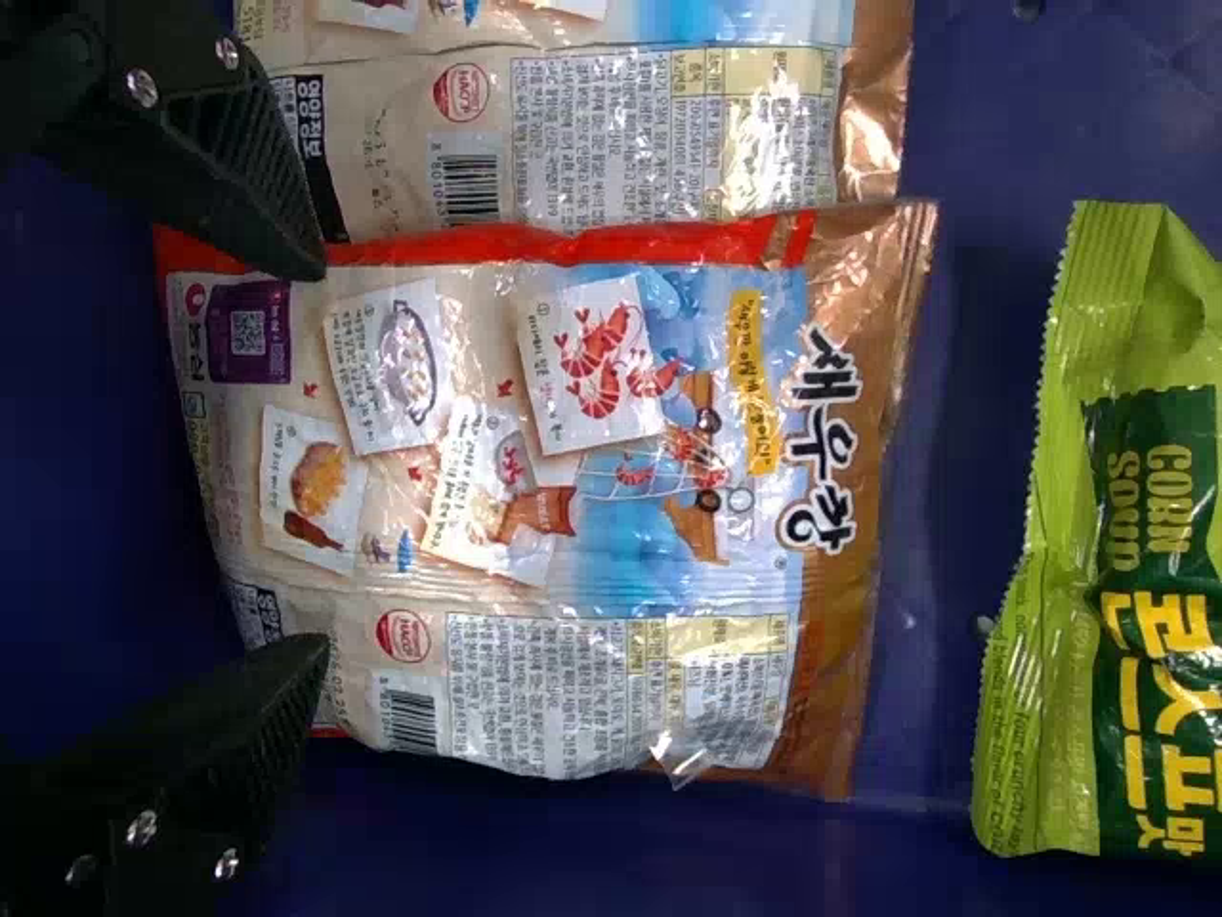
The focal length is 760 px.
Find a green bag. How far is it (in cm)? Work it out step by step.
Position in the image: (1156, 574)
Opposite edges: (1095, 201), (1095, 854)
Span in the image = 854 - 201 = 653 px
True span: about 15.8 cm
Depth = focal length * true span / span in the image = 760 * 15.8 / 653 = 18.4 cm
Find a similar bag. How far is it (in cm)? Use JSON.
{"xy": [594, 134], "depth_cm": 19.2}
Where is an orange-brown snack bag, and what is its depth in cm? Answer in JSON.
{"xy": [573, 476], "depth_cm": 18.2}
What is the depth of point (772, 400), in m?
0.18
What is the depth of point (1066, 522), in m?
0.18
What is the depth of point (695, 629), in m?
0.19
